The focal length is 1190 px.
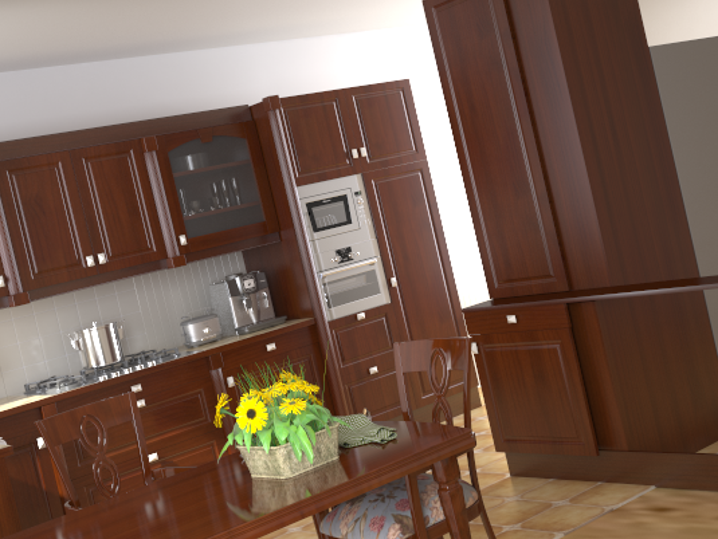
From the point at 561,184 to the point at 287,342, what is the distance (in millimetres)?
2041

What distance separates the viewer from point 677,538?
13.4ft

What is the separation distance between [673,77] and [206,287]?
2.92 metres

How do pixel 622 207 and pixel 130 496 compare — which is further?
pixel 622 207

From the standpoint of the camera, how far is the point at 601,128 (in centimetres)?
490

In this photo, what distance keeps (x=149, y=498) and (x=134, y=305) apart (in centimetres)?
357

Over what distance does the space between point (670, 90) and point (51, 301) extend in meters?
3.30

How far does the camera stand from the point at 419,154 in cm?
705

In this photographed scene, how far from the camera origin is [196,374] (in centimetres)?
606

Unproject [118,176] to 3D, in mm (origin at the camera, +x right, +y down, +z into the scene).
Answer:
(-1212, -474, 6033)

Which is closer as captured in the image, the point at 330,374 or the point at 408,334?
the point at 330,374

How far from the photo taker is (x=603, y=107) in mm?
4919

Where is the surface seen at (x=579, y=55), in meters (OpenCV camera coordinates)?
(0.91, -0.89, 4.86)

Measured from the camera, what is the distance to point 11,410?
545cm

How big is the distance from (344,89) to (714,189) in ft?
7.66

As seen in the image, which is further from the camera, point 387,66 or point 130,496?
point 387,66

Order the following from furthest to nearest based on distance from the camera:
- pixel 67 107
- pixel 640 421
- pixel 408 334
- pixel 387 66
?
pixel 387 66
pixel 408 334
pixel 67 107
pixel 640 421

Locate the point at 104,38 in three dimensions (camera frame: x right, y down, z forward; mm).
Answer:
(-1260, -1147, 5883)

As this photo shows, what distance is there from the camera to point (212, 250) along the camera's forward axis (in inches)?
249

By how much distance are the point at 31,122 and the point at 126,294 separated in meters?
1.04

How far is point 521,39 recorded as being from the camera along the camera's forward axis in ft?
16.2

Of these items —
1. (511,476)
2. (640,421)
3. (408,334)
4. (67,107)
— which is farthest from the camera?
(408,334)

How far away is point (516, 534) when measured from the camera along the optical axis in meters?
4.54
